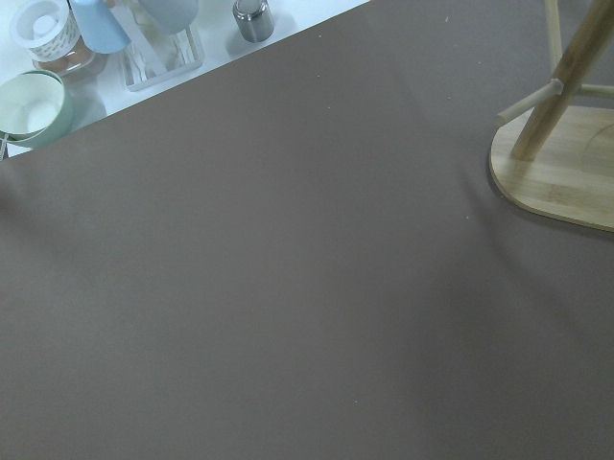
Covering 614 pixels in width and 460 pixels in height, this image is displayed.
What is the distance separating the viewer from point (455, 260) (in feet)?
1.53

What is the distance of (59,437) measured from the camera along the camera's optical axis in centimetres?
47.6

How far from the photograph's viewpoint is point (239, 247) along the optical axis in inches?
20.15

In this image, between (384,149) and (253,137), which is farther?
(253,137)

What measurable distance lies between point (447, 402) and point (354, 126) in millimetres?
321

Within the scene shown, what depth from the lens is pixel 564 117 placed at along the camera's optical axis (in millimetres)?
487

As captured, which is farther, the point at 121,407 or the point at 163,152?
the point at 163,152

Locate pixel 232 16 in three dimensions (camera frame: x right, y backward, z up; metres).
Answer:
(-0.127, -0.759, 0.368)

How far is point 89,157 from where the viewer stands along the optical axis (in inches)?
23.16

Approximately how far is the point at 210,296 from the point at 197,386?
96 millimetres

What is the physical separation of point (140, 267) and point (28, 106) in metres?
0.42

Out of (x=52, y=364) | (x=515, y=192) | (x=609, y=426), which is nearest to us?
(x=609, y=426)

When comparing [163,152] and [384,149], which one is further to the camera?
[163,152]

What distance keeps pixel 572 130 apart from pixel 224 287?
1.365ft

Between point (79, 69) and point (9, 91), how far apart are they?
11.5cm

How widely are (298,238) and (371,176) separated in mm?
110

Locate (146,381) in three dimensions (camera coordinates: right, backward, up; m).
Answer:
(-0.174, -0.480, -0.161)

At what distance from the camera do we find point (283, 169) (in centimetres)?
53.4

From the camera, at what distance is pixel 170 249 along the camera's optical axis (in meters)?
0.53

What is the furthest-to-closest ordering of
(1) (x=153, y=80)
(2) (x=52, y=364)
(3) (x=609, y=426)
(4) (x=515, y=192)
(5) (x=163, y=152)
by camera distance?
(1) (x=153, y=80) → (5) (x=163, y=152) → (2) (x=52, y=364) → (4) (x=515, y=192) → (3) (x=609, y=426)

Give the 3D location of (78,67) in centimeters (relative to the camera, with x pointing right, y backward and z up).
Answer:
(-38.6, -75.0, 27.9)

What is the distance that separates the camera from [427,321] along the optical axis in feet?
1.48

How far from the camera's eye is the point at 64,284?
1.754ft
